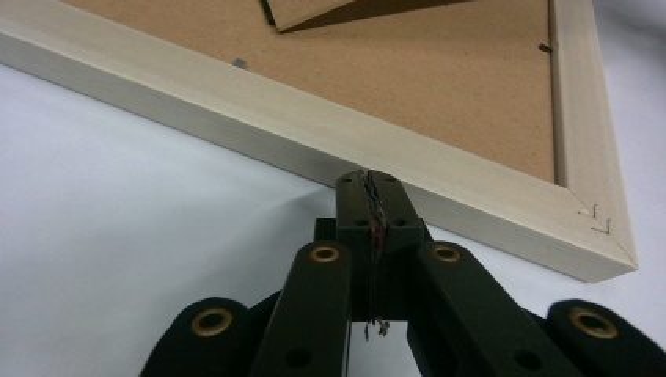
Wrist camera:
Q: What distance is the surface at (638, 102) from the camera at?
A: 18.9 centimetres.
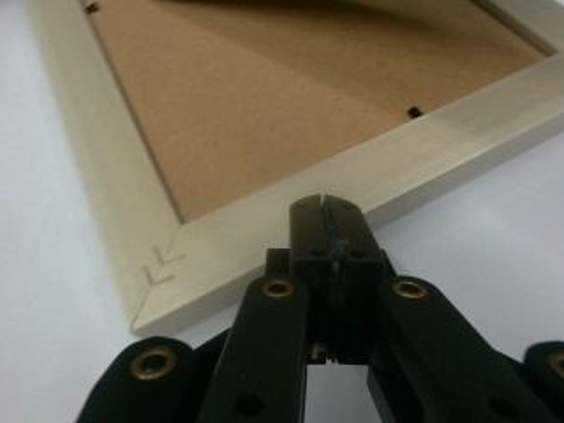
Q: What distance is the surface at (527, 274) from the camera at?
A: 12.3 centimetres.
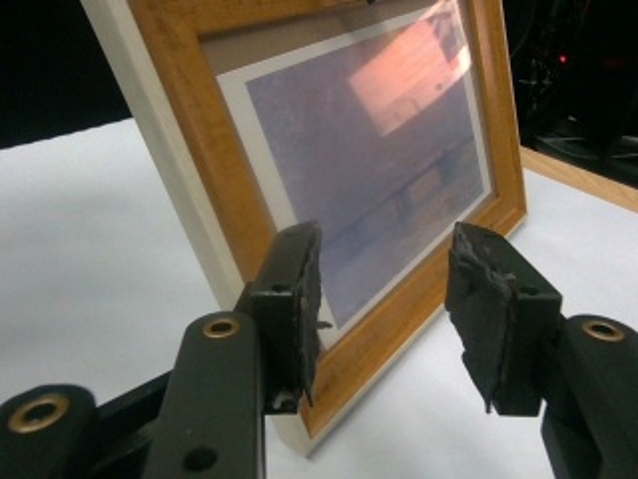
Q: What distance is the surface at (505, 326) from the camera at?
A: 7.3 centimetres.
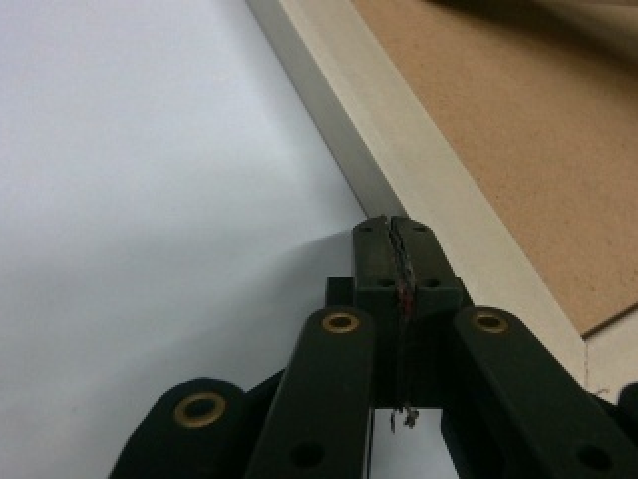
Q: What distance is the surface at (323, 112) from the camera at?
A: 12.6 centimetres.
